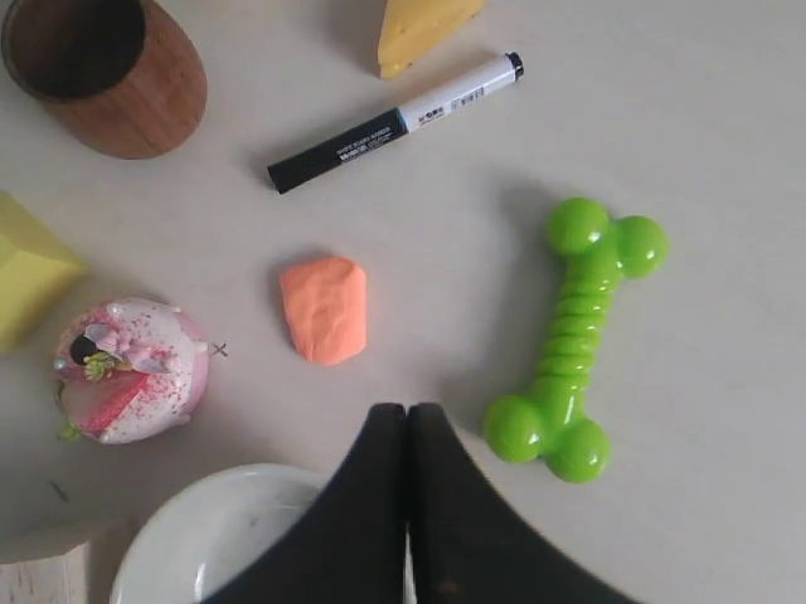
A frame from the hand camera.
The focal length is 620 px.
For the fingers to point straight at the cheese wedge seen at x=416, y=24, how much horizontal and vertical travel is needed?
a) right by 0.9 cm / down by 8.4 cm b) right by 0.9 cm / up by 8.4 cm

b)

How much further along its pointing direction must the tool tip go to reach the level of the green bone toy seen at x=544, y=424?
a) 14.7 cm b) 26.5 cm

a)

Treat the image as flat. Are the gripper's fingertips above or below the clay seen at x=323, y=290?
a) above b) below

b)

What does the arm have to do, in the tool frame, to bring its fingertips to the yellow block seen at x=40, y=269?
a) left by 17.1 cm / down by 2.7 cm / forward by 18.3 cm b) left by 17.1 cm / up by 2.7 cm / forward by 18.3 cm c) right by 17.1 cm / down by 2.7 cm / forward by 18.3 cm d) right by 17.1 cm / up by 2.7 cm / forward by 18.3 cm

a)

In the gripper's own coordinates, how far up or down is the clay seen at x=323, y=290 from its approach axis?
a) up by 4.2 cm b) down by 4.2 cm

b)

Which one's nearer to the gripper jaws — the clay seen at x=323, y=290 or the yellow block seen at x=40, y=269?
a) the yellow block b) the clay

b)

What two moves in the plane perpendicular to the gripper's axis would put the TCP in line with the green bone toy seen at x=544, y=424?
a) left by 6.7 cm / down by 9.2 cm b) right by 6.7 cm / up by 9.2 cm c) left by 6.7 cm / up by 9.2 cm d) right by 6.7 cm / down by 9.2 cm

d)

